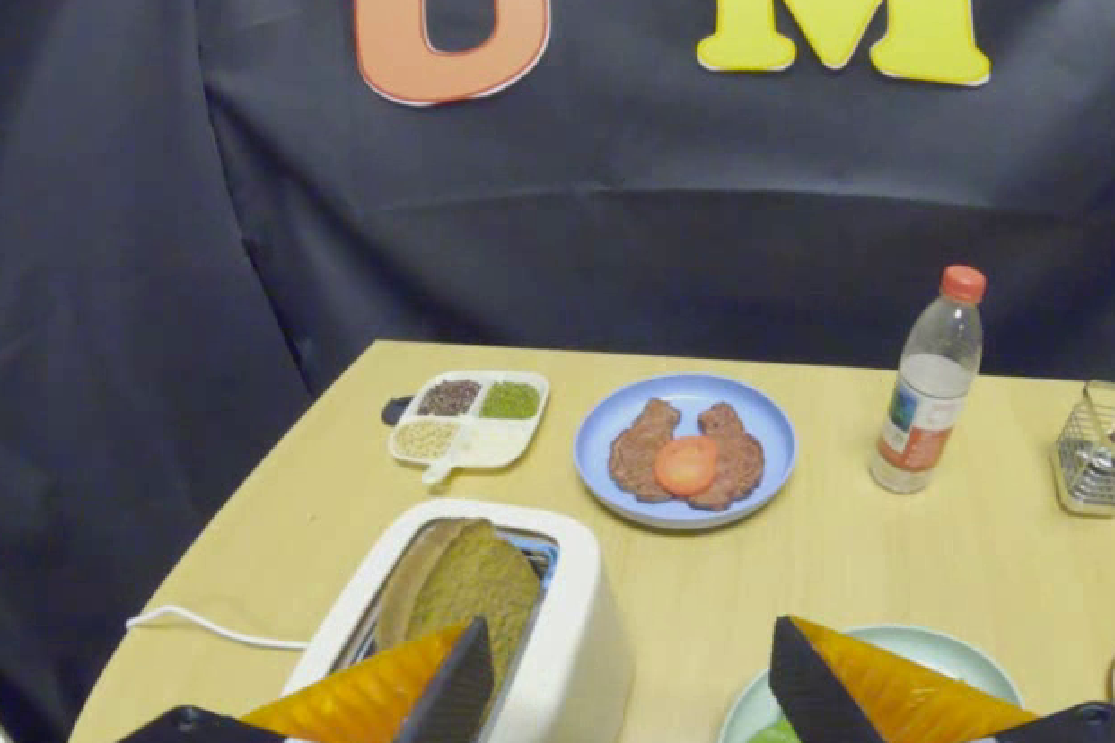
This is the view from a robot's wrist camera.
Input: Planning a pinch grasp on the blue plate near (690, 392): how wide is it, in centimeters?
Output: 20.5 cm
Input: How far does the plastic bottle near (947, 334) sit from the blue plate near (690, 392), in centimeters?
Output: 28.8 cm
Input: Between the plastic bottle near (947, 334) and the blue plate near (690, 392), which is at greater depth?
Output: the blue plate
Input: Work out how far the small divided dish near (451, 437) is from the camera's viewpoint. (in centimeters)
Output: 56.1 cm
